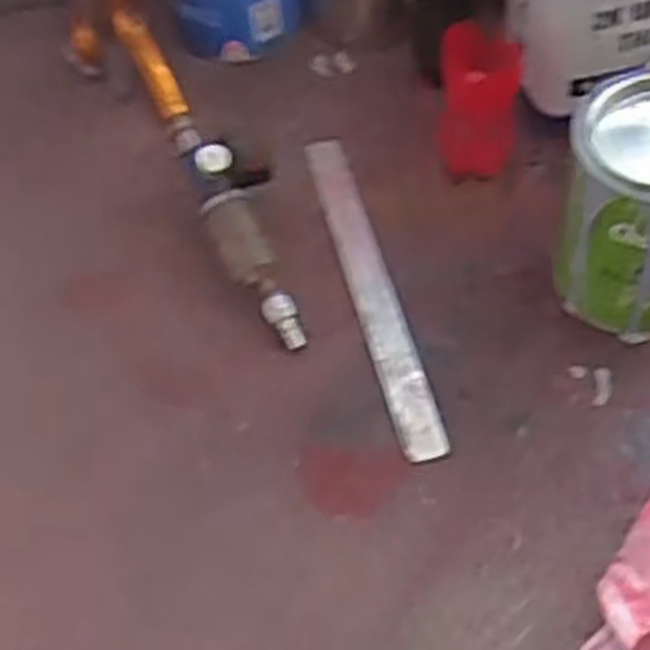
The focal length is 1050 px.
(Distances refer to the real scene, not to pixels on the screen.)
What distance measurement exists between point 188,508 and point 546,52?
404mm

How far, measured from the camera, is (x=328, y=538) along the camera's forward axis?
0.620m

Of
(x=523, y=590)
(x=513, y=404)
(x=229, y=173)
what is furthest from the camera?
(x=229, y=173)

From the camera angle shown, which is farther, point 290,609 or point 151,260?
point 151,260

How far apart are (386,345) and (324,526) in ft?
0.455

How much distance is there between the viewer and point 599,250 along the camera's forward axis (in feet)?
2.113

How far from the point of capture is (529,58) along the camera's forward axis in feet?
2.492

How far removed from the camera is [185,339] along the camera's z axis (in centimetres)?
73.6

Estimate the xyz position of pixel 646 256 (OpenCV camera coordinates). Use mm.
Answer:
(194, -41, 628)

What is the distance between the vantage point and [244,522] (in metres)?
0.632

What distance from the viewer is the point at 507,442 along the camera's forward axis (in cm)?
65.2

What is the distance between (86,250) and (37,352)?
0.095m

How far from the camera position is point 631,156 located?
2.000 ft

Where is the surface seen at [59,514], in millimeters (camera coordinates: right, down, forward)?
(-162, 117, 649)

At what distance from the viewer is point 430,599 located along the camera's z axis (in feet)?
1.942

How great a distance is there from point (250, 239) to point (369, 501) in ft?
0.648

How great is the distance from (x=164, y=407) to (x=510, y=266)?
0.255 metres

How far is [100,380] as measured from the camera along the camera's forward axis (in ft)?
2.365

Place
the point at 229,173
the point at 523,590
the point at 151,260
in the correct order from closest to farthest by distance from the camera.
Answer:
1. the point at 523,590
2. the point at 229,173
3. the point at 151,260

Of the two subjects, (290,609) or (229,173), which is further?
(229,173)

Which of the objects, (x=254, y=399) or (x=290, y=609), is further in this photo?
(x=254, y=399)

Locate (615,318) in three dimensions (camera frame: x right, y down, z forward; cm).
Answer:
(19.0, -0.4, 67.8)

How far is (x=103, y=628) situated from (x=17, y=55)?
496mm
